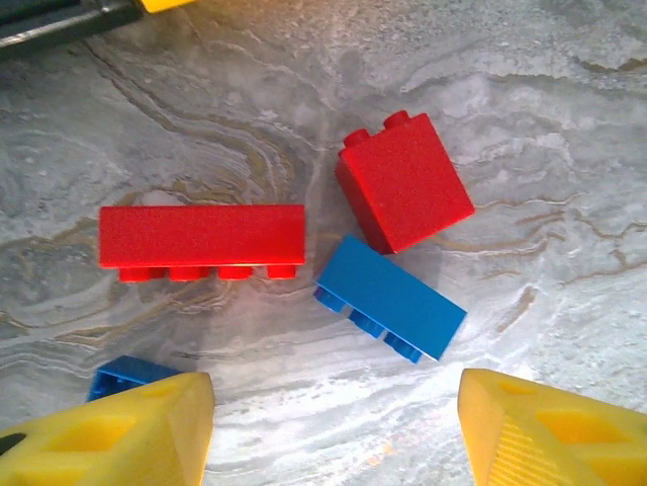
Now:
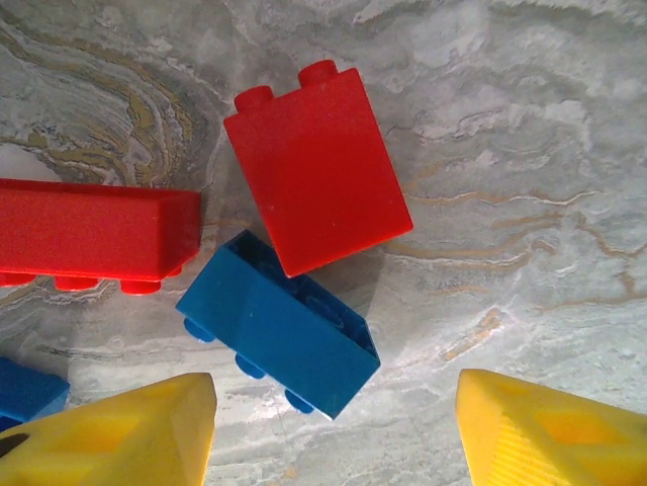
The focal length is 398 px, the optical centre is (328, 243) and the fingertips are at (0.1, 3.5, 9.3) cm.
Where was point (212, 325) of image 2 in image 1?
[343, 292]
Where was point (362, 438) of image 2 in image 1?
[443, 409]
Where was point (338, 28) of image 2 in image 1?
[390, 97]
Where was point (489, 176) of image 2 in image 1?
[507, 188]
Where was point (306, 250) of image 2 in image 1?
[406, 233]
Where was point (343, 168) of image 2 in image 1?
[424, 177]
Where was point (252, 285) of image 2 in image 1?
[371, 261]
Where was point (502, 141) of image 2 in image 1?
[512, 163]
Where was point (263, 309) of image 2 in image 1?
[380, 278]
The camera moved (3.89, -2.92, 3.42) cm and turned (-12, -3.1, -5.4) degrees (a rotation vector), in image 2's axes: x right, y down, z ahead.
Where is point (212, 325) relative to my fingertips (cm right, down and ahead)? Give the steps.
Match in image 1: (343, 292)
Lens distortion: small
Without the rotation = (343, 292) rotated by (12, 3.1, 5.4) degrees = (364, 211)
Disparity in x = 364 - 212 = 152 px
Pixels from centre = 364 - 328 = 36 px
Depth = (focal length * move right - pixels from centre * move ahead) / disparity = (398 * 3.89 - 36 * 3.42) / 152 = (1548.22 - 123.12) / 152 = 1425.1 / 152 = 9.4 cm
Right of the camera = (x - centre x) * depth / focal length = (212 - 328) * 9.4 / 398 = -2.7 cm
Down from the camera = (y - centre y) * depth / focal length = (325 - 243) * 9.4 / 398 = 1.9 cm
Offset = (right, down, depth) - fingertips = (-2.7, 1.9, 9.4) - (0.1, 3.5, 9.3) = (-2.8, -1.6, 0.1) cm
Would the fingertips close on that exact spot? maybe
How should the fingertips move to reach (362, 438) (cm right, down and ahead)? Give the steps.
Match in image 1: (443, 409)
Lens distortion: small
Without the rotation = (443, 409) rotated by (12, 3.1, 5.4) degrees = (447, 330)
Disparity in y = 330 - 438 = -108 px
Pixels from centre = 330 - 243 = 87 px
Depth = (focal length * move down - pixels from centre * move ahead) / disparity = (398 * (-2.92) - 87 * 3.42) / (-108) = (-1162.16 - 297.54) / (-108) = -1459.7 / (-108) = 13.5 cm
Right of the camera = (x - centre x) * depth / focal length = (362 - 328) * 13.5 / 398 = 1.2 cm
Down from the camera = (y - centre y) * depth / focal length = (438 - 243) * 13.5 / 398 = 6.6 cm
Offset = (right, down, depth) - fingertips = (1.2, 6.6, 13.5) - (0.1, 3.5, 9.3) = (1.1, 3.1, 4.2) cm
Would the fingertips close on that exact spot? no
